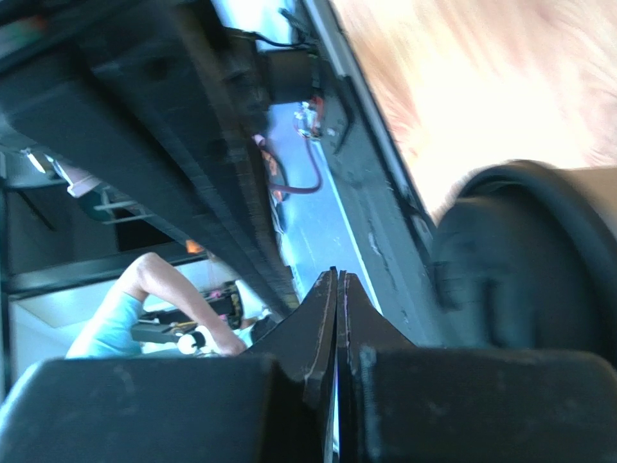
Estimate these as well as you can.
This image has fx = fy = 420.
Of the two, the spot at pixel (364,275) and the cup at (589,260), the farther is the spot at pixel (364,275).
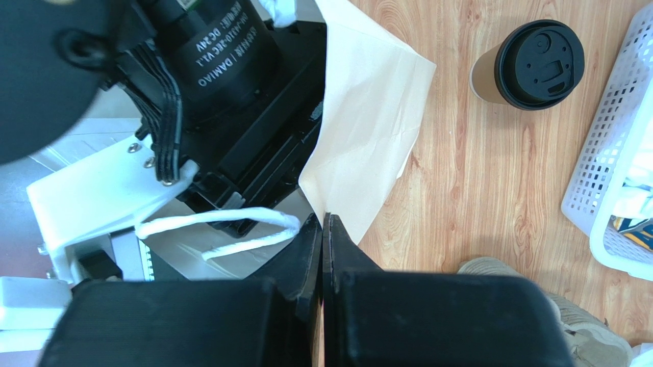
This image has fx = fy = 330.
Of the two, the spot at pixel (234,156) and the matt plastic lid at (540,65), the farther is the matt plastic lid at (540,65).
